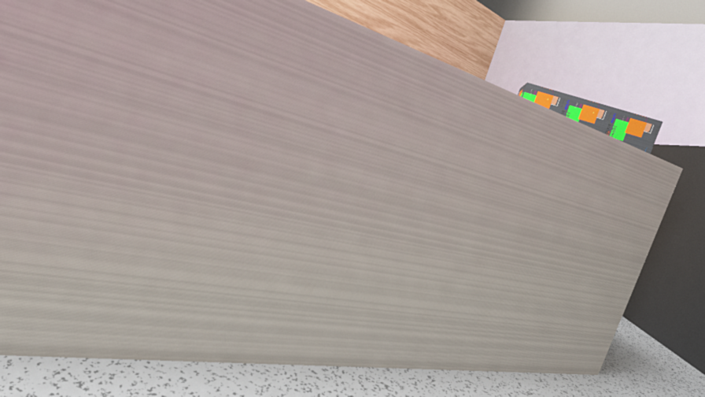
(1) Please report the distance between the lens and the surface at (329, 116). Use a full sentence.
Solution: The surface at (329, 116) lies at roughly 29 cm from the camera.
(2) Give the depth of the surface at (92, 344) relative to the camera. Use a full sentence.
Solution: Measured from the camera, the surface at (92, 344) is 26 cm away.
(3) Which is closer to the camera if you compare the surface at (391, 366) and the surface at (204, 390)? Use a full sentence.
Solution: Of the surface at (391, 366) and the surface at (204, 390), the lower depth value goes to the surface at (204, 390).
(4) I'd like to know the distance between the surface at (31, 250) and the surface at (137, 210). Use a full sentence.
Solution: Taking depth into account, the surface at (31, 250) and the surface at (137, 210) are 5 cm apart.
